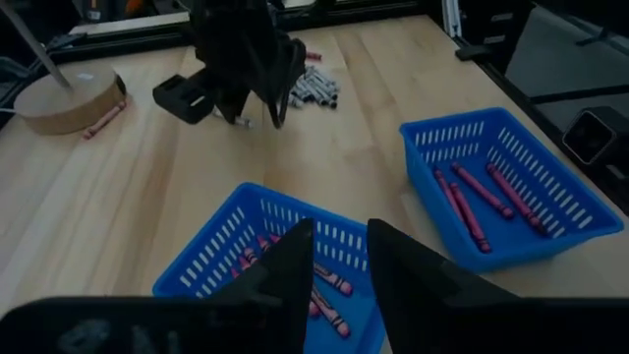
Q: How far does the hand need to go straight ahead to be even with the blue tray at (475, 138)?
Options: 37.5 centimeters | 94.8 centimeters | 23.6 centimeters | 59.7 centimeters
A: 23.6 centimeters
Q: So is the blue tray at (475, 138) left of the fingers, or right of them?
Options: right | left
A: right
